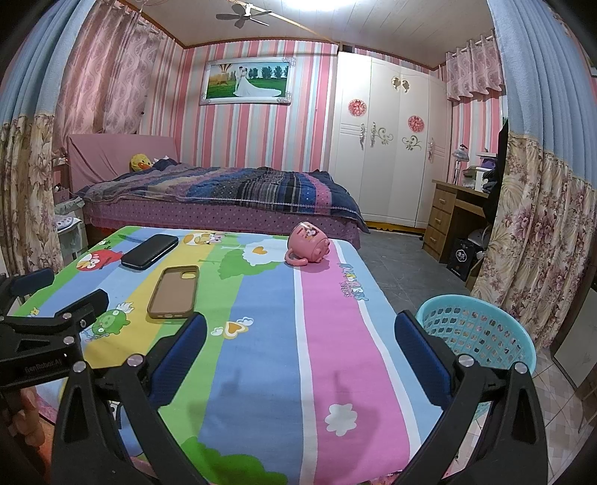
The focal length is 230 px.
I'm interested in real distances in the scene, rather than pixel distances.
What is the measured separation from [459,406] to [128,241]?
68.5cm

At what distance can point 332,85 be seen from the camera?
2624mm

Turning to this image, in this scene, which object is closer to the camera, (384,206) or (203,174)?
(203,174)

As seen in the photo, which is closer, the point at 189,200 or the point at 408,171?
the point at 189,200

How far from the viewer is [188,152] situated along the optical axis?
2.95 meters

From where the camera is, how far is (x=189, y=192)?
1239 mm

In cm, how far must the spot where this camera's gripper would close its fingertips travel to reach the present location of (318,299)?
25.5

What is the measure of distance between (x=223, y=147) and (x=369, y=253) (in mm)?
2446

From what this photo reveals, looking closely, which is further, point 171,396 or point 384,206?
point 384,206

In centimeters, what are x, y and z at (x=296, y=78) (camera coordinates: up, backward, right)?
(230.4, -259.1, -3.5)

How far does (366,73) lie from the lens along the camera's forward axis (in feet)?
6.77

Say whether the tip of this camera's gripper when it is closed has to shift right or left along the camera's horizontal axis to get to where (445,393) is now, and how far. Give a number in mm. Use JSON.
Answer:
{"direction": "right", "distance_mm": 49}

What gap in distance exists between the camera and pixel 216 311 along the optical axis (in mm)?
318

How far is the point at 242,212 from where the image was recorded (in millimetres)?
1234

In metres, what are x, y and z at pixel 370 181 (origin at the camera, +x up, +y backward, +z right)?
(0.732, -2.517, 0.829)

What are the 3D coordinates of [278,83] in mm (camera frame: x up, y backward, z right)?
(2242, -2607, -288)

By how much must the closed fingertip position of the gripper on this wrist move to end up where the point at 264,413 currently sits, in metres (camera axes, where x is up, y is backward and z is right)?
(-0.130, -0.051, -0.035)

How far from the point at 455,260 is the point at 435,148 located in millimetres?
1530

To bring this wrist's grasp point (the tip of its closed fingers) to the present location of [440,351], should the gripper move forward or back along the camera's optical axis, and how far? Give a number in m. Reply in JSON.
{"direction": "back", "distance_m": 0.060}

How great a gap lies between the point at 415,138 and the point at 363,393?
2.88m

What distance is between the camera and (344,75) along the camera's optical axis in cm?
208.7

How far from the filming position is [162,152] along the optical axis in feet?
8.29

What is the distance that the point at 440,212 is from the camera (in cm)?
191.1

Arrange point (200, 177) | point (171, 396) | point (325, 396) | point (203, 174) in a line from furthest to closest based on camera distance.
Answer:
point (203, 174) > point (200, 177) > point (325, 396) > point (171, 396)

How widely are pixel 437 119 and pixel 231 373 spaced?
3199 mm

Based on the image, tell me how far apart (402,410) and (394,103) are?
291.3 cm

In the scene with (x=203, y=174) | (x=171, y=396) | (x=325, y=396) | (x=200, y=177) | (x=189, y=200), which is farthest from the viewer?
(x=203, y=174)
